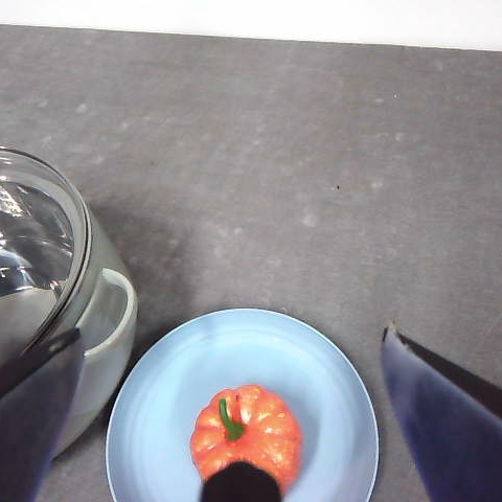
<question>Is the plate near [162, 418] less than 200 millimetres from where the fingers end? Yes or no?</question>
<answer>no</answer>
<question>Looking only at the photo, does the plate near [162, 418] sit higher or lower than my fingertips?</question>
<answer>lower</answer>
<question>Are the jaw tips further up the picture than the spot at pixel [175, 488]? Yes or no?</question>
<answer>yes</answer>
